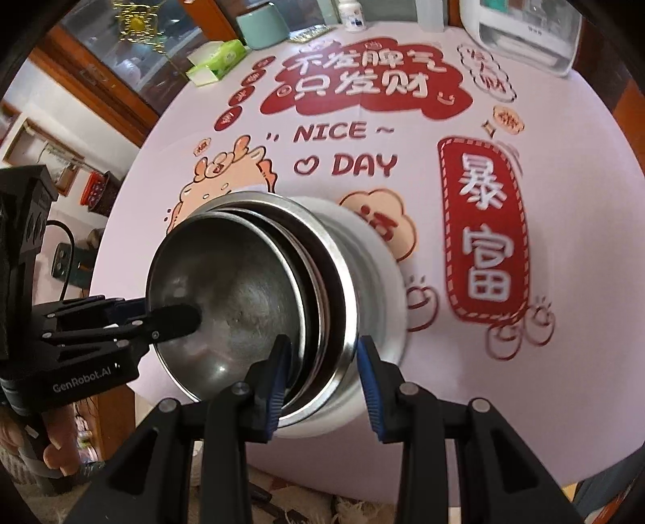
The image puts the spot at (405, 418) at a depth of 66mm.
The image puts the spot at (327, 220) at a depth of 220mm.
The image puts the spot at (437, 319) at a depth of 194mm.
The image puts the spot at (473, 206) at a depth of 205mm.
